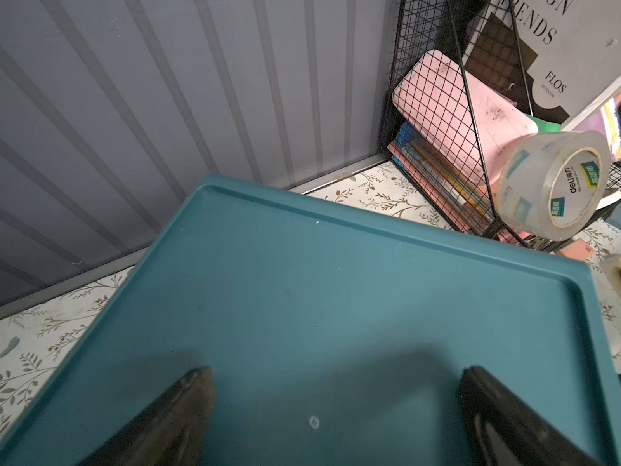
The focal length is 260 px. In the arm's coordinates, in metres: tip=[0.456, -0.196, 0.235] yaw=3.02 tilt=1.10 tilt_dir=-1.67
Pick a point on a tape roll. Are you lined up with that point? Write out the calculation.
Tape roll: at (556, 169)
Spot straight below the gripper: (332, 379)
Gap right in the image: about 0.219 m
Gap up in the image: about 0.181 m
Image right, in the arm's axes = (cos(yaw), sin(yaw)) = (cos(3.02), sin(3.02)) = (-0.993, 0.121)
Image up, in the arm's axes = (-sin(yaw), cos(yaw)) = (-0.121, -0.993)
Move = gap right * image right + gap up * image up = 0.219 * (-0.993, 0.121) + 0.181 * (-0.121, -0.993) = (-0.239, -0.153) m
New position = tip + move = (0.456, -0.196) + (-0.239, -0.153) = (0.217, -0.349) m
Distance to move = sqrt((-0.239)^2 + (-0.153)^2) = 0.284 m
Lined up (within 0.02 m)? 0.284 >= 0.02, so no
